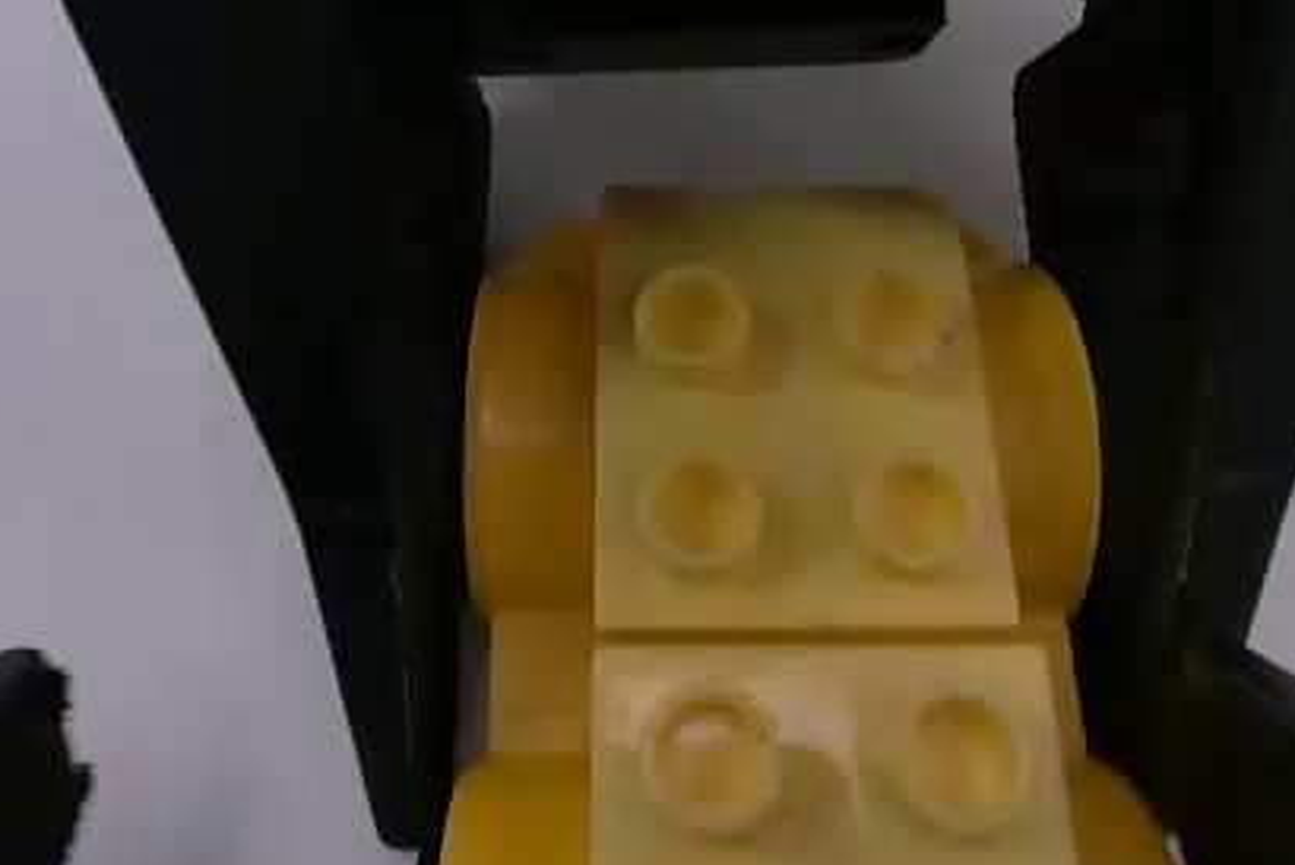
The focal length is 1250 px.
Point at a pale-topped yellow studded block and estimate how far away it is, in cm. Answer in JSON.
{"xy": [799, 467], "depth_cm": 9.7}
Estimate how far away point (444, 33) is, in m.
0.115
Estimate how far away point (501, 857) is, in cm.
9.4
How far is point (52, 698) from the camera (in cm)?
9.4
